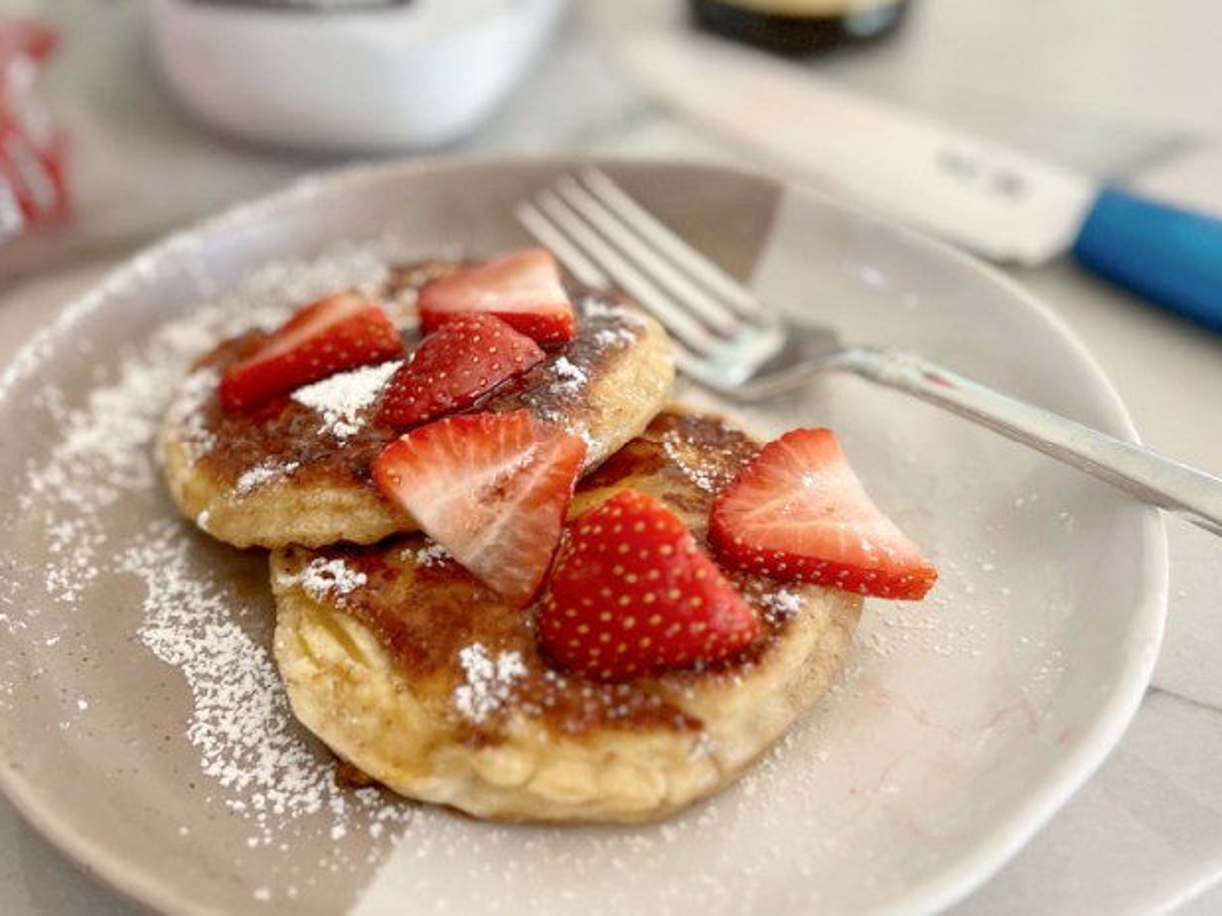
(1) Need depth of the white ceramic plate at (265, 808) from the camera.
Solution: 11.0 inches
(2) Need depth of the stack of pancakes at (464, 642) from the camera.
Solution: 11.1 inches
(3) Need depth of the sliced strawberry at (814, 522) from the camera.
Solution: 11.4 inches
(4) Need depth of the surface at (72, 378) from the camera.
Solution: 14.1 inches
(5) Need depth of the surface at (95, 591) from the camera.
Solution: 12.5 inches
